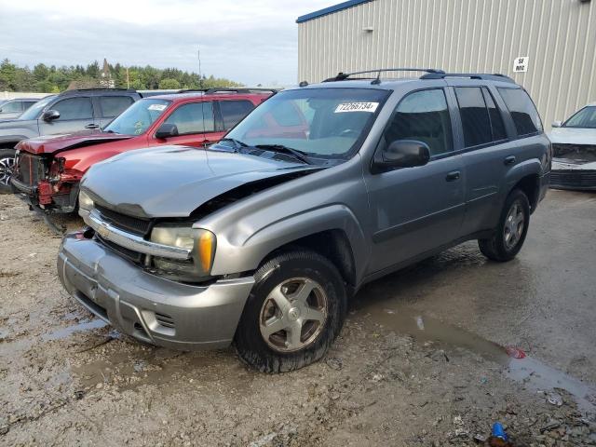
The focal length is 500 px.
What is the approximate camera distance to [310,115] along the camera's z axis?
395cm

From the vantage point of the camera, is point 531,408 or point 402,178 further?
point 402,178

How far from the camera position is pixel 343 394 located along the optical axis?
2.94 m

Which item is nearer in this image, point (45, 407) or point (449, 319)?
point (45, 407)

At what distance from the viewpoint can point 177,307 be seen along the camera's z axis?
260 cm

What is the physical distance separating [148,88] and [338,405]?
4899 cm

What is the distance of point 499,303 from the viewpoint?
4.32m

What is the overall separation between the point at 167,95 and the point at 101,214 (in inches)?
181

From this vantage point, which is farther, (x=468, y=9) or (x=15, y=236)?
(x=468, y=9)

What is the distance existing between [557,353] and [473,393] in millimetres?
904

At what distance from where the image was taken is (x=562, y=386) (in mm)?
3059

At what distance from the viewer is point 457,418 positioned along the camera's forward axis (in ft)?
8.93

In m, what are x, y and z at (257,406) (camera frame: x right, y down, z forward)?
(-0.23, 1.03, 2.81)

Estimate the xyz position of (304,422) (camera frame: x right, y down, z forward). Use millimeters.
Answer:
(37, 1064, 2686)

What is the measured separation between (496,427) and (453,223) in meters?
1.94

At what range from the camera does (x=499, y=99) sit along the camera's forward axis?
15.8ft

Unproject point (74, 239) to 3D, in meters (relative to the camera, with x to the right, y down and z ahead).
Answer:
(-1.53, 0.11, 3.43)

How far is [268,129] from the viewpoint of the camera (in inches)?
161

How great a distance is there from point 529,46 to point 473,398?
40.1ft

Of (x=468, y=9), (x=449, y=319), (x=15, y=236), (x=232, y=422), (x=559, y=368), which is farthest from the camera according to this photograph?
(x=468, y=9)

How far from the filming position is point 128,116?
290 inches

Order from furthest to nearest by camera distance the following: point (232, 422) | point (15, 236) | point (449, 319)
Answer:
point (15, 236) → point (449, 319) → point (232, 422)

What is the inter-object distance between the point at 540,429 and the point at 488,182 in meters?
2.40
